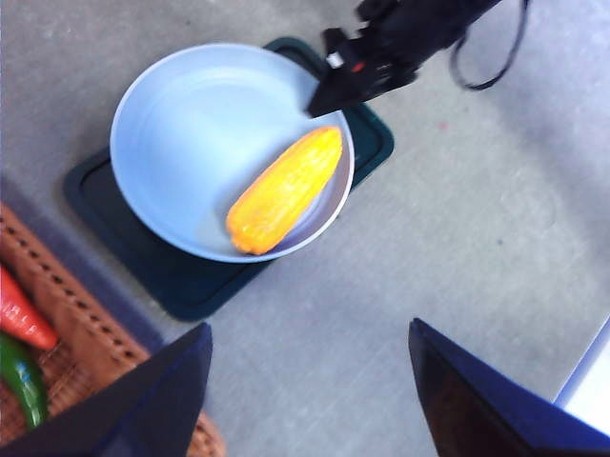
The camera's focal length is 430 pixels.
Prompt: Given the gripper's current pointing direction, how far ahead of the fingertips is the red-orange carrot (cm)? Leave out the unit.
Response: 14.6

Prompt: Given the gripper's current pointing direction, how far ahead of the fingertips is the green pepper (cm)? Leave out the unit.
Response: 12.8

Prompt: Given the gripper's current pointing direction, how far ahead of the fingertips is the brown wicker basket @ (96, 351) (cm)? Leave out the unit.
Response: 13.7

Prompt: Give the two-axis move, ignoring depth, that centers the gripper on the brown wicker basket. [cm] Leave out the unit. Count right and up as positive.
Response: [-14.4, -10.7]

